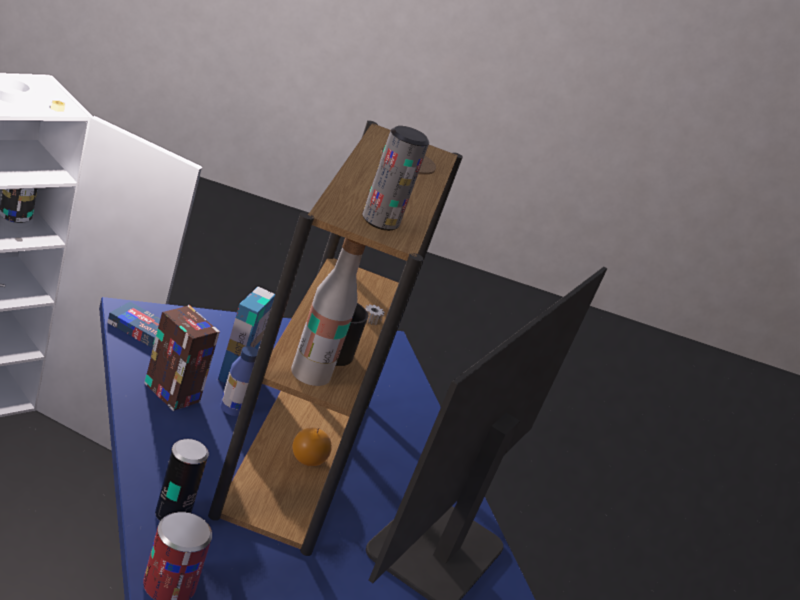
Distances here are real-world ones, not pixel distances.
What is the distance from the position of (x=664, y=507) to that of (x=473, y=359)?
908 millimetres

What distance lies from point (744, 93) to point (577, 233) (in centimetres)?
90.5

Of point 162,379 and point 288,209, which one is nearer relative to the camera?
point 162,379

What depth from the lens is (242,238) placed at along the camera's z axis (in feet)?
14.008

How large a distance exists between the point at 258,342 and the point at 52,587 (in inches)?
38.96

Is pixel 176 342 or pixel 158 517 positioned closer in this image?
pixel 158 517

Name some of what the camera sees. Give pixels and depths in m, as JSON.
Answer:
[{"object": "bottle", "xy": [329, 319], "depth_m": 1.455}]

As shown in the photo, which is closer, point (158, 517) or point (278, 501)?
point (158, 517)

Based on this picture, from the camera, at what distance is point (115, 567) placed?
8.501 feet

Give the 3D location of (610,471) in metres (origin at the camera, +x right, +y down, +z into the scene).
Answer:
(0.741, 0.604, 3.666)

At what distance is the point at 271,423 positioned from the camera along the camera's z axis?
1840mm

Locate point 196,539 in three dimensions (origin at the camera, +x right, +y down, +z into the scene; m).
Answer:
(-0.275, 0.323, 1.406)

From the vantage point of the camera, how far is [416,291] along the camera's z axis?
14.303ft

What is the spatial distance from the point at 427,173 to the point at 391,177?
27.2cm

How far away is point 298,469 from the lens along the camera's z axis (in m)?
1.757

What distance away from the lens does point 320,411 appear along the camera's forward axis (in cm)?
191.7

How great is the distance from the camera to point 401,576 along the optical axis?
1.619 metres

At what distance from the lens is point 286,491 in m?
1.700
